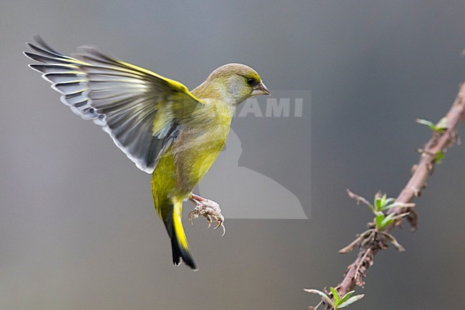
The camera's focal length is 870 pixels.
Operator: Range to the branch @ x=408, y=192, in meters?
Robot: 0.517 meters
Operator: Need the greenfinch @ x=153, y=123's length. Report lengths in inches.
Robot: 5.3 inches
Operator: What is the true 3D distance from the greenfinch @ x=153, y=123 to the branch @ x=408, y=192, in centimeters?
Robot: 16.3 centimeters
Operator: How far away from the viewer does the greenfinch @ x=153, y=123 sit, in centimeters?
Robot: 45.9 centimeters
